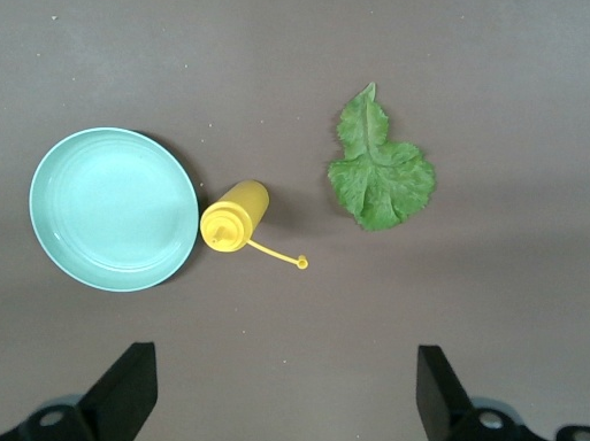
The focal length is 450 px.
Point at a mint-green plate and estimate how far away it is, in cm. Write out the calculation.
Location: (112, 198)
Opposite edges: (30, 209), (197, 209)
Span in pixels = 197 − 30 = 167 px
Actual span ≈ 19.5 cm
Distance = focal length × actual span ÷ span in pixels = 450 × 19.5 ÷ 167 = 52.5 cm
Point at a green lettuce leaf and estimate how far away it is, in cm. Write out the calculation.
Location: (382, 180)
Opposite edges: (340, 120), (409, 216)
Span in pixels = √((409 − 340)² + (216 − 120)²) = 118 px
Actual span ≈ 14.3 cm
Distance = focal length × actual span ÷ span in pixels = 450 × 14.3 ÷ 118 = 54.5 cm
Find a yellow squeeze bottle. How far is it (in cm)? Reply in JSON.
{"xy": [229, 223], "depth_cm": 39.1}
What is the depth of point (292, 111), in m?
0.523
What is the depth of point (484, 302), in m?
0.570
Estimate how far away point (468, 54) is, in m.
0.510
